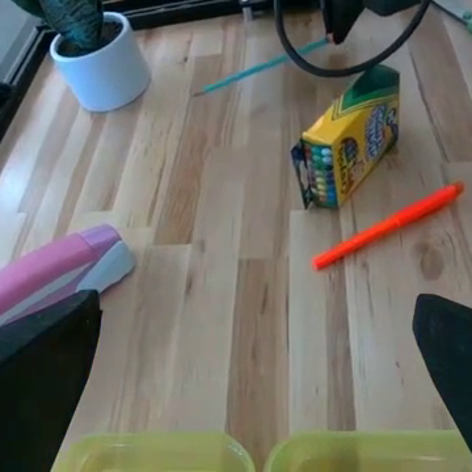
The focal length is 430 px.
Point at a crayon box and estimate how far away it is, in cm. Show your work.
Position in the image: (346, 138)
Edges: (300, 193), (399, 81)
Size in the image = √((399 − 300)² + (193 − 81)²) = 149 px
Real size ≈ 12.5 cm
Distance from the camera = focal length × real size / size in the image = 430 × 12.5 / 149 = 36.1 cm
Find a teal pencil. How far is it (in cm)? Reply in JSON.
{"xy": [248, 72], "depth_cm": 52.0}
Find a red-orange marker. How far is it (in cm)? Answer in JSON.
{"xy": [387, 226], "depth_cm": 35.3}
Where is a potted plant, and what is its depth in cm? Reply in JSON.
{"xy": [96, 53], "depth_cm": 48.2}
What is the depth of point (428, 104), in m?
0.43
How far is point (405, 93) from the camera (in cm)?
44.9
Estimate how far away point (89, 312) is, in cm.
9.9
